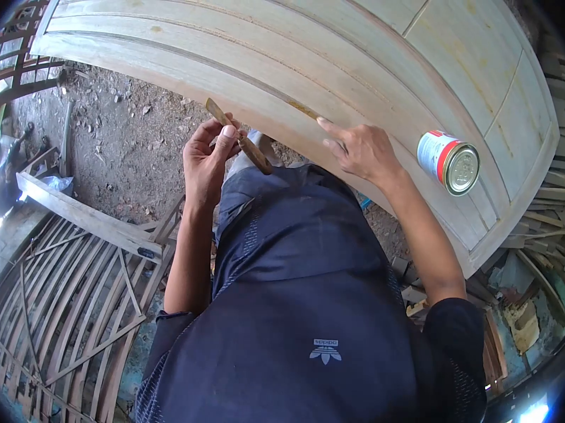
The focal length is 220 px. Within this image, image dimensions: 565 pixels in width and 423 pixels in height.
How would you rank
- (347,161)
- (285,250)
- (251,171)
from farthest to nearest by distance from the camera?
1. (251,171)
2. (347,161)
3. (285,250)

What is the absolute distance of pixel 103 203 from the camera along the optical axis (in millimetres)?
1439

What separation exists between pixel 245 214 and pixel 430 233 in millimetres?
314

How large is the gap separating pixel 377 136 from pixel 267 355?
1.121ft

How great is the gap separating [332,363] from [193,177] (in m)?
0.28

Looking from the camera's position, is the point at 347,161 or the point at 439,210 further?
the point at 439,210

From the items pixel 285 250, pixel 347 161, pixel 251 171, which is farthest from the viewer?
pixel 251 171

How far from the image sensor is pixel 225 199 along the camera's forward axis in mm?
446

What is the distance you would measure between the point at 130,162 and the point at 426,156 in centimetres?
170.4

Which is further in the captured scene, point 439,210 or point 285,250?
point 439,210

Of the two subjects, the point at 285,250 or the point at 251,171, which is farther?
the point at 251,171

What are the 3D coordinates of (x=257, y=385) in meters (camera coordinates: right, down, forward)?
(-0.019, 0.144, 0.136)

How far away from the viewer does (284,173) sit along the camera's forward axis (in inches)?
18.18

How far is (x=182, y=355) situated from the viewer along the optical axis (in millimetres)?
170

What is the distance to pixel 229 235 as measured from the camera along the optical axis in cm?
35.7

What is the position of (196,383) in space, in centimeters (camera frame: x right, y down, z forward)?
(-7.8, 15.8, 14.0)

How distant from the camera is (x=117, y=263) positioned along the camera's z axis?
1.27 metres

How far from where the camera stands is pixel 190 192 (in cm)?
29.5

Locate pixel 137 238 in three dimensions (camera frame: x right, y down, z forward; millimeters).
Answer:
(-801, 143, 1001)

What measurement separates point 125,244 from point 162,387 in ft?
3.75

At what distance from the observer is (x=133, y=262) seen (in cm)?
124.0

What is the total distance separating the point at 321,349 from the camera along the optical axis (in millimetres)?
166

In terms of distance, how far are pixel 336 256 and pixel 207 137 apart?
0.839 feet
